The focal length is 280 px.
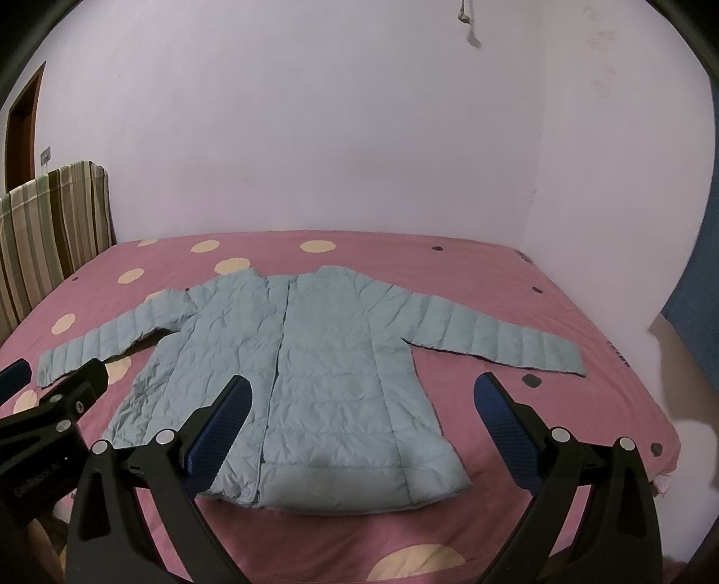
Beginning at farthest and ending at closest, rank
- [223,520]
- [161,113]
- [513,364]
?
[161,113]
[513,364]
[223,520]

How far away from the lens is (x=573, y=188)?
64.2 cm

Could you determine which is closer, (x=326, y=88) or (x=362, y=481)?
(x=362, y=481)

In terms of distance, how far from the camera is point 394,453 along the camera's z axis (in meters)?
0.287

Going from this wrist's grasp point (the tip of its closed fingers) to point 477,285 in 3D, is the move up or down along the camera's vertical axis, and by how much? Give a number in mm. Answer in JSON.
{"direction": "up", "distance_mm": 82}

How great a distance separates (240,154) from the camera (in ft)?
2.594

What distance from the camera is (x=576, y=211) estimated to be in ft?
2.121

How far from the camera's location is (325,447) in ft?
0.939

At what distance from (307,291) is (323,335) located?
0.506 ft

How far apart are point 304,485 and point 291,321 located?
0.316 metres

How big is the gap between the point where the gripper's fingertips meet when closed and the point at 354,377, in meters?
0.280

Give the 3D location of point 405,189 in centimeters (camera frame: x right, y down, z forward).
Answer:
(14.6, -38.6, 88.1)

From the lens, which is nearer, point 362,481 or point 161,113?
point 362,481

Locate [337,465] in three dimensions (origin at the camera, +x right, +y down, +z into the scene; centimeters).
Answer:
(-2.8, 18.1, 26.7)

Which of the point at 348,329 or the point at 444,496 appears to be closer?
the point at 444,496

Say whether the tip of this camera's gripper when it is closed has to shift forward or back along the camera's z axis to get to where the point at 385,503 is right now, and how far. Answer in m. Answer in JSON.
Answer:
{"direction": "forward", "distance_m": 0.101}

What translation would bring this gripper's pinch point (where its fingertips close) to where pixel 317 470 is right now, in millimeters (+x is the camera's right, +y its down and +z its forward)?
(-50, 146, 128)

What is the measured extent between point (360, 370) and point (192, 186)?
3.107ft

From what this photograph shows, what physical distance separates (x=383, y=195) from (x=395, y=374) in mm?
679

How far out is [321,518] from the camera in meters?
0.220

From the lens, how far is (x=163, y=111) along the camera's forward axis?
0.652 meters

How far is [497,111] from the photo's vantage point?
71.0cm

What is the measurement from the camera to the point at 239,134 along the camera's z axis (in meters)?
0.752

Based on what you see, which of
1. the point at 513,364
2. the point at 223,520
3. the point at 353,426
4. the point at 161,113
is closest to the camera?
the point at 223,520

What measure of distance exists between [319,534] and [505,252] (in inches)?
40.19

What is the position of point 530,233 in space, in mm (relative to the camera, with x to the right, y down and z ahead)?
(655, -268, 913)

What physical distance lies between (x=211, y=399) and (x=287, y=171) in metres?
0.775
